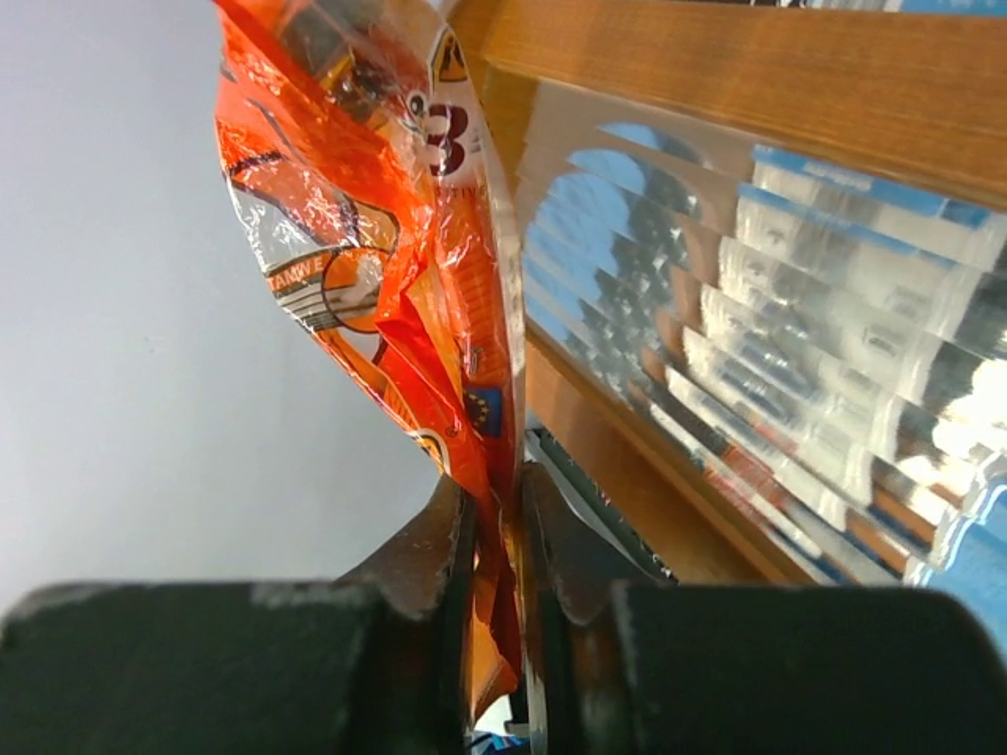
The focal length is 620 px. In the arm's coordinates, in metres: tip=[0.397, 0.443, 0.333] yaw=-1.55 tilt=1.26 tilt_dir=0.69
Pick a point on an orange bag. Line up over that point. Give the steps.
Orange bag: at (351, 132)
Spot straight below the gripper: (874, 430)
Gap right in the image ≈ 0.012 m (measured in the arm's xy plane; from this camera angle, the point appears left of the landing spot)
Gap up in the image ≈ 0.070 m
Image right, in the arm's axes = (cos(yaw), sin(yaw)) = (cos(-1.55), sin(-1.55)) = (0.021, -1.000)
Image up, in the arm's axes = (-sin(yaw), cos(yaw)) = (1.000, 0.021)
Move = gap right * image right + gap up * image up = 0.012 * (0.021, -1.000) + 0.070 * (1.000, 0.021) = (0.070, -0.011) m
New position = tip + move = (0.397, 0.443) + (0.070, -0.011) = (0.467, 0.432) m
Length of the move = sqrt(0.070^2 + (-0.011)^2) = 0.071 m
Lined up before the move (within 0.02 m)? 0.071 >= 0.02, so no
